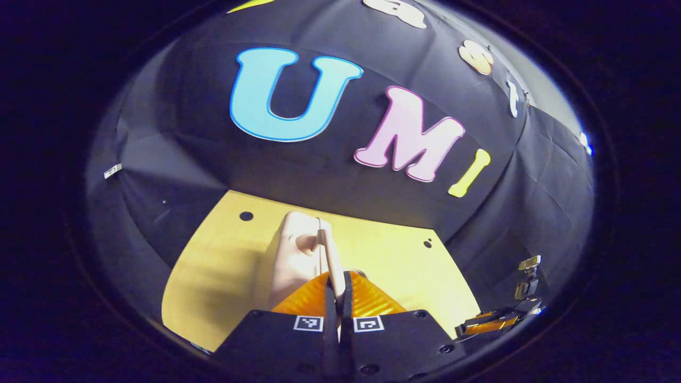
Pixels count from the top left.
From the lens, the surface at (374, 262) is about 56.6 centimeters away.
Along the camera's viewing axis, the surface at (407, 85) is 35.7 centimeters out.
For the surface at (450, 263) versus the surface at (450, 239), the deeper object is the surface at (450, 239).
